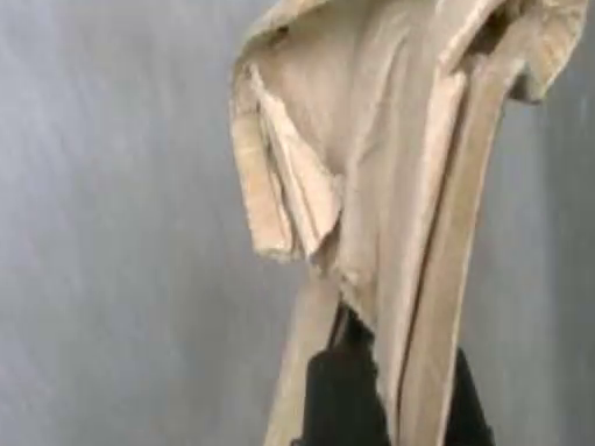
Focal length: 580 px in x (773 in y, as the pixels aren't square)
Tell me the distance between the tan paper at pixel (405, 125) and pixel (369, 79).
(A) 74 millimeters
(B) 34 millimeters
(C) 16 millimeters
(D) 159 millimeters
(C)
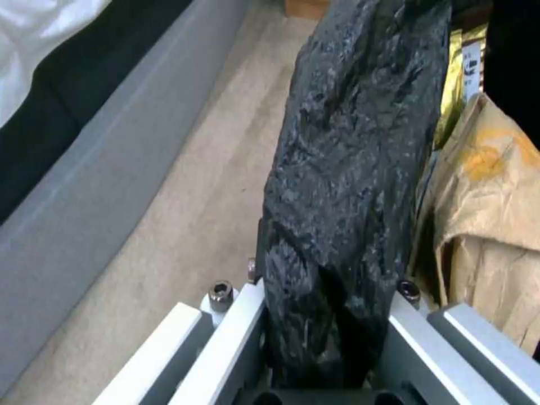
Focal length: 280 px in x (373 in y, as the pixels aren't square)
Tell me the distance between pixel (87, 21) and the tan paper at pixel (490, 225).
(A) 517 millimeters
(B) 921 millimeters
(A)
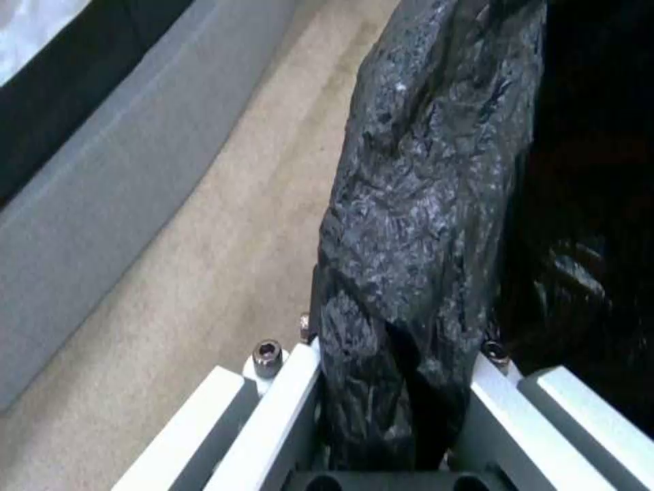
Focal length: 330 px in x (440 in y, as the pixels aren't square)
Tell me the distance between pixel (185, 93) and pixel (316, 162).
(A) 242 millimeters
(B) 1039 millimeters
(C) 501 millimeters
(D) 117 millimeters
(A)
